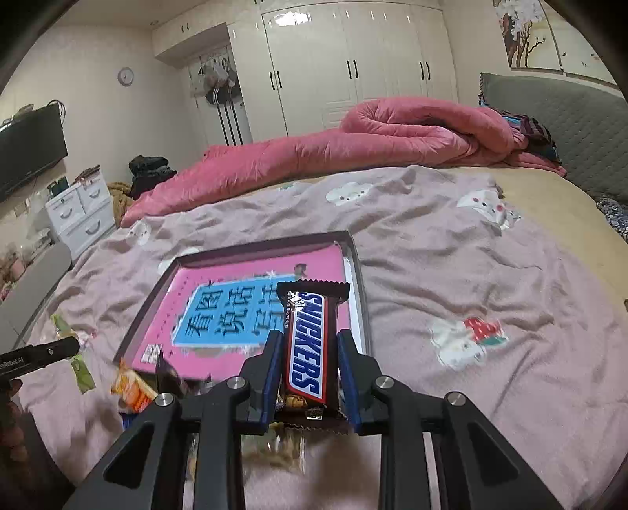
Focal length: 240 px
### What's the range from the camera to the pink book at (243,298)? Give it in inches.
Around 12.1 inches.

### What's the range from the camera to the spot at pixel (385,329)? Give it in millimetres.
Maybe 233 millimetres.

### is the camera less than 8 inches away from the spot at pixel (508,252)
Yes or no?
No.

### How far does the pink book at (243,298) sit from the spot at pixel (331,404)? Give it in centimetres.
About 24.0 centimetres, straight-line.

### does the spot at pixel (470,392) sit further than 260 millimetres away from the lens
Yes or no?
No.

